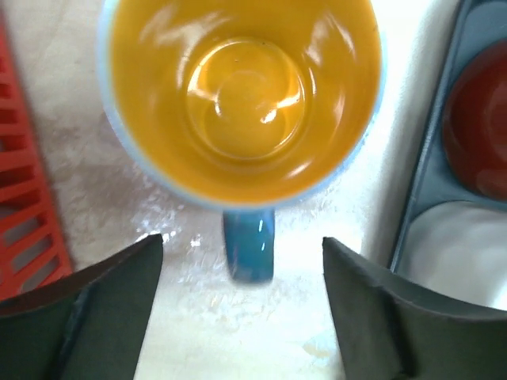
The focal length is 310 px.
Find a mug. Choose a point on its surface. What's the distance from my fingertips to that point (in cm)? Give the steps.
Where the fingertips would meet: at (241, 243), depth ≈ 14.8 cm
Mug: at (242, 102), depth ≈ 19.1 cm
Ahead = object depth − fingertip depth = 19.1 − 14.8 = 4.3 cm
Right of the fingertips ≈ -0.2 cm
Down from the fingertips ≈ -8.0 cm
Straight-line distance = √(ahead² + right² + down²) = √(4.3² + (-0.2)² + (-8.0)²) = 9.1 cm
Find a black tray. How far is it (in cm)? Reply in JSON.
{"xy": [481, 20], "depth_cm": 19.3}
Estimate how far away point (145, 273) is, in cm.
12.2
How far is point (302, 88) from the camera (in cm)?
18.6
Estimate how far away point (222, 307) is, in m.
0.229
